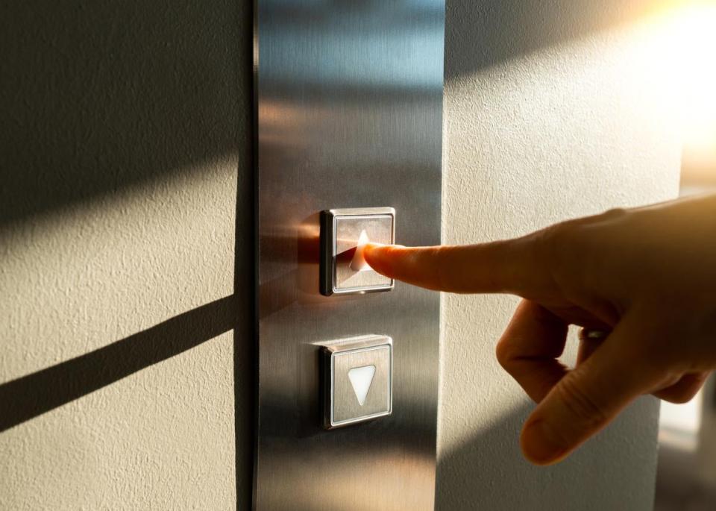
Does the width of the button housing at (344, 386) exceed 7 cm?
No.
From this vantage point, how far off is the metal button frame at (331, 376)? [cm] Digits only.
46
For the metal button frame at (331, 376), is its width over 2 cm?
Yes.
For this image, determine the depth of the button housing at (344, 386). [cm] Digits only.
47
